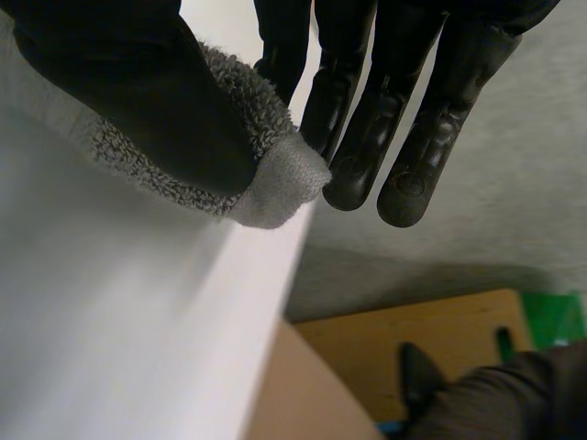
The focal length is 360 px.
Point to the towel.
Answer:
(275,180)

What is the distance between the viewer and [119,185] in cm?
18.9

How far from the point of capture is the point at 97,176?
17.9cm
